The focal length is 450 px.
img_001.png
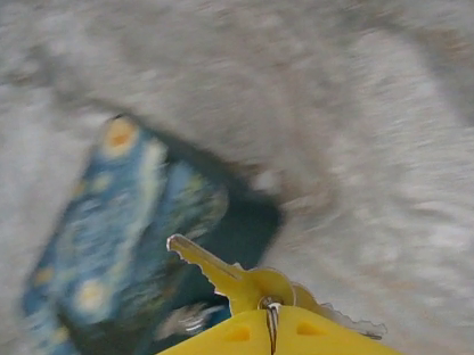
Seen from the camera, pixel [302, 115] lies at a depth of 13 inches.
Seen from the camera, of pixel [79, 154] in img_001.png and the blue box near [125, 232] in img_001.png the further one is pixel [79, 154] in img_001.png.
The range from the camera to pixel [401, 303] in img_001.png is 10 inches.
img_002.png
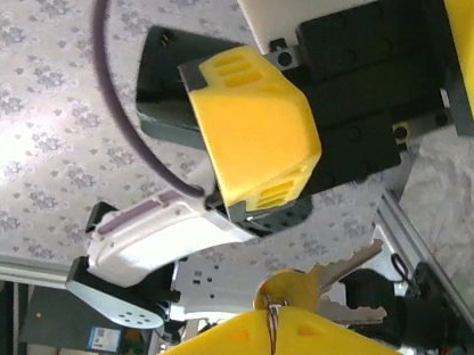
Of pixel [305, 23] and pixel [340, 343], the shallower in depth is pixel [340, 343].
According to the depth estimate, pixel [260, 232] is 14 inches from the camera.
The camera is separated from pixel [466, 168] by 22 inches.
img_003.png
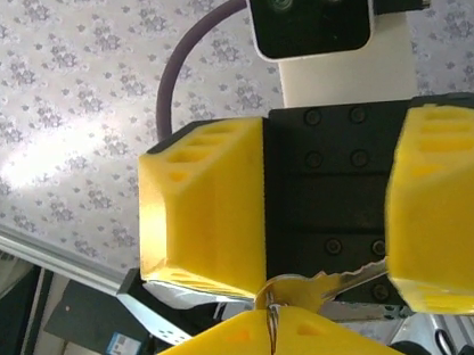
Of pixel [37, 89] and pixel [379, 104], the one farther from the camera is pixel [37, 89].
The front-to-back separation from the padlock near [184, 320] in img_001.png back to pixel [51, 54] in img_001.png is 11 inches.
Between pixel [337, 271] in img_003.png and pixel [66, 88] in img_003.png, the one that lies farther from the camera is pixel [66, 88] in img_003.png.
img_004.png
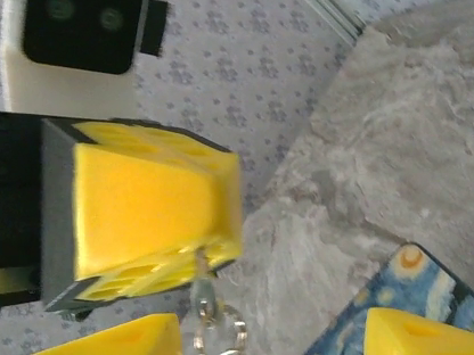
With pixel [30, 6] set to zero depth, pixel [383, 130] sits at 18 inches.
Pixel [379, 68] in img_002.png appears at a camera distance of 7 inches.
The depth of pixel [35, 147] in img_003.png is 33 inches.
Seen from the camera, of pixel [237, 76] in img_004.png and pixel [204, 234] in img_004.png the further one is pixel [237, 76] in img_004.png.
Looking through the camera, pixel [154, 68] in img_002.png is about 10 inches away.
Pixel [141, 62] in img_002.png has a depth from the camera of 10 inches.
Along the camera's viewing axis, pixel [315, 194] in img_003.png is 6 inches out.
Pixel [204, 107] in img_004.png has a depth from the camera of 32 inches.
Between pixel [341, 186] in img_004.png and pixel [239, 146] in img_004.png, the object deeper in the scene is pixel [239, 146] in img_004.png.
